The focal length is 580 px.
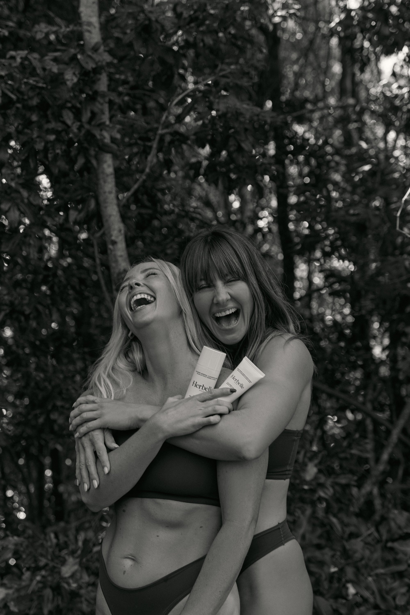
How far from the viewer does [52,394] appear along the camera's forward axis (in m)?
3.31

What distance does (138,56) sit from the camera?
10.0ft

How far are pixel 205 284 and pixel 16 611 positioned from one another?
1789 millimetres

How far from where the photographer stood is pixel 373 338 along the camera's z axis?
4203 millimetres

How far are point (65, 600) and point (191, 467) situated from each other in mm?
1380

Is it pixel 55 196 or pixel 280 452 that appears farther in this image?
pixel 55 196

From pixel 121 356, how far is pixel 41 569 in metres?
1.35

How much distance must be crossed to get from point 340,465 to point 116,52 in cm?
266

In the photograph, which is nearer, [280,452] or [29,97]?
[280,452]

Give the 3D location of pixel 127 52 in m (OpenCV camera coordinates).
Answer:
(-0.41, -1.34, 3.05)

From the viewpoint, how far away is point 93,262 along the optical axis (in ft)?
11.0

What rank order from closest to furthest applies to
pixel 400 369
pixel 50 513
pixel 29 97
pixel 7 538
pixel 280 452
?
pixel 280 452, pixel 29 97, pixel 7 538, pixel 400 369, pixel 50 513

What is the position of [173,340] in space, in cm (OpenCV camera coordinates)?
(-11, 11, 198)

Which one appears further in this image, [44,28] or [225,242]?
[44,28]

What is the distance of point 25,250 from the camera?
2.53 meters

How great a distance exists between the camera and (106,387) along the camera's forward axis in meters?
2.03

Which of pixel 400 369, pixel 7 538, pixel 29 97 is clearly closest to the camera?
pixel 29 97

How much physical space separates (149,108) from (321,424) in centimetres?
224

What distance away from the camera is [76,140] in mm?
2541

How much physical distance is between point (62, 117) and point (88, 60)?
263 millimetres

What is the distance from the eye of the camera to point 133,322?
1937mm

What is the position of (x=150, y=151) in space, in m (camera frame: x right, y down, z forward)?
(-0.29, -0.82, 3.05)

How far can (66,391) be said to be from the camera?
131 inches
